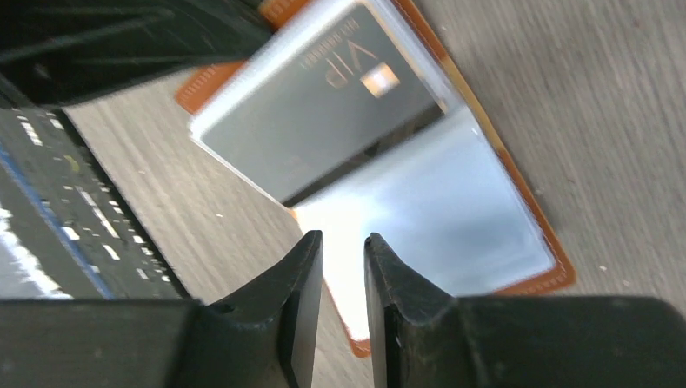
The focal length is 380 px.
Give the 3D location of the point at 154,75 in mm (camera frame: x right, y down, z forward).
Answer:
(-65, -41, 129)

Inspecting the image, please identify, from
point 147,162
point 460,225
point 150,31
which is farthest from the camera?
point 147,162

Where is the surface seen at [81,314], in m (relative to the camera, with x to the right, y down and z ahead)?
(-0.024, 0.011, 0.034)

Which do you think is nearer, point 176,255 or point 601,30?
point 601,30

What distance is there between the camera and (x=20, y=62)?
4.25 inches

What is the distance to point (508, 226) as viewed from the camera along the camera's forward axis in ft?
0.433

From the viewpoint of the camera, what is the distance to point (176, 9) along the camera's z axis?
11.4cm

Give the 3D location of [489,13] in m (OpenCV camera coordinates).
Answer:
(0.054, -0.066, 0.136)

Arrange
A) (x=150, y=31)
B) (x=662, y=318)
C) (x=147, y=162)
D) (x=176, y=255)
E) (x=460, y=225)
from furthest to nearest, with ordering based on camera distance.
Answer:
(x=176, y=255)
(x=147, y=162)
(x=460, y=225)
(x=150, y=31)
(x=662, y=318)

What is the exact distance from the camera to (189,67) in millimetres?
134

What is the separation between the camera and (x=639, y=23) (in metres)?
0.124

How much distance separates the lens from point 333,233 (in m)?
0.167

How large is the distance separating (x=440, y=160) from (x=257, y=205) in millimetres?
104

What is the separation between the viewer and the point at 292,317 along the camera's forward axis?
0.075m

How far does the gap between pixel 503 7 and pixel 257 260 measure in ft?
0.565

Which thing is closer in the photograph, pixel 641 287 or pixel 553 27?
pixel 553 27

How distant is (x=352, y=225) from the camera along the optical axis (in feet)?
0.530

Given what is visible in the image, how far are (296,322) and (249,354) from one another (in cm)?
2.9

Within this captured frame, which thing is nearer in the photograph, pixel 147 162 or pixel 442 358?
pixel 442 358

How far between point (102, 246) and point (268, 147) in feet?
0.574

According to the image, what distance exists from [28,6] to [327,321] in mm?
187

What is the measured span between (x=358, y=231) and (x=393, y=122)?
49mm

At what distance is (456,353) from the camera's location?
37 mm
